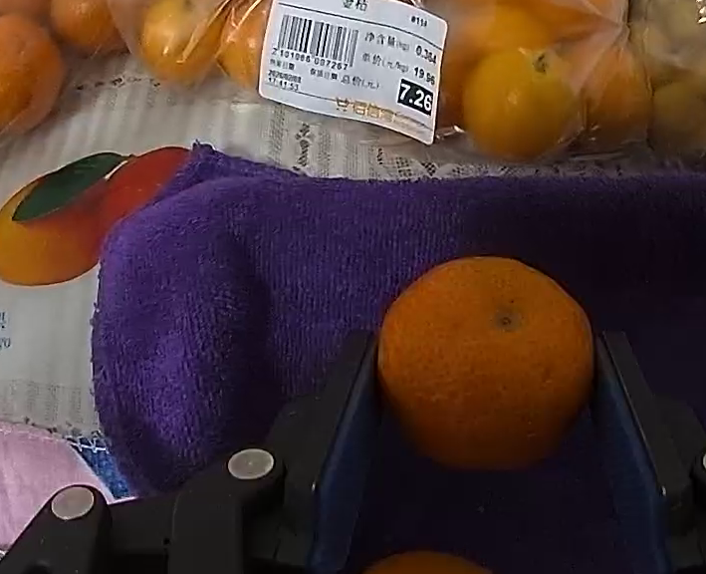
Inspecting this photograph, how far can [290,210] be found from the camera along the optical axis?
13.4cm

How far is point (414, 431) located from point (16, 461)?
117mm

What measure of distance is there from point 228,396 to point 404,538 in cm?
5.3

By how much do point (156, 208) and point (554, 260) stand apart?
9.5 cm

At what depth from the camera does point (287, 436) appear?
0.09 m

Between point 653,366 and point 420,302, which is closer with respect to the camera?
point 420,302

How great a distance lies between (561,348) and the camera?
4.05 inches

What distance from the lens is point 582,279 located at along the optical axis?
140 mm

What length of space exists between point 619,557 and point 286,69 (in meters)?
0.16

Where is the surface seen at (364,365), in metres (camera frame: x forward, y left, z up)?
(0.108, -0.002, -0.014)

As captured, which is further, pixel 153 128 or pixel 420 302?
pixel 153 128

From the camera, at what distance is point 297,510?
0.08 m

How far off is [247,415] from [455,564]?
0.05 m

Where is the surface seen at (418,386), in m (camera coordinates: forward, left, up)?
(0.106, -0.011, -0.017)

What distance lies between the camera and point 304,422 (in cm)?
9.5

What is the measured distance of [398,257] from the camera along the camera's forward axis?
0.14 meters

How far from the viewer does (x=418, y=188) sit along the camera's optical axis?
13.4 centimetres

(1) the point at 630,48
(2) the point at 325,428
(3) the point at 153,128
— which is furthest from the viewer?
(3) the point at 153,128

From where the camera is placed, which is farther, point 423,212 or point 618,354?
point 423,212

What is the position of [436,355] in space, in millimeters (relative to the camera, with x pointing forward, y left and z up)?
(105, -14, -12)

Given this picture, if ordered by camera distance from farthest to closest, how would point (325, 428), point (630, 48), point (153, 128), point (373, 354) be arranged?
point (153, 128) > point (630, 48) > point (373, 354) > point (325, 428)

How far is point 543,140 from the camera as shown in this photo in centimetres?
15.5

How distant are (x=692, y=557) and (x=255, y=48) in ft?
0.54
